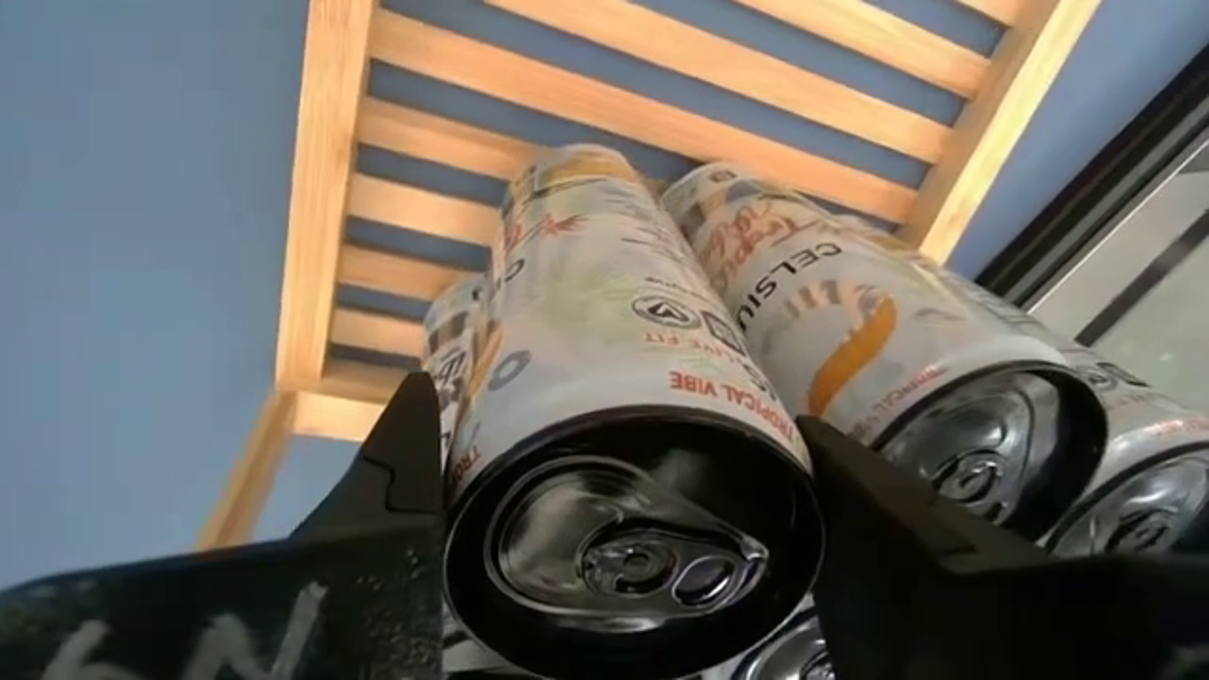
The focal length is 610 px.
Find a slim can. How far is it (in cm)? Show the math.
Position in the image: (635, 527)
Edges: (465, 411), (786, 411)
Size in pixels = 786 - 465 = 321 px
Physical size ≈ 4.9 cm
Depth = focal length × physical size / size in pixels = 610 × 4.9 / 321 = 9.3 cm
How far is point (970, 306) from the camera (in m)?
0.126
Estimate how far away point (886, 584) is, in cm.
7.4
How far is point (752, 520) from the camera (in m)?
0.089
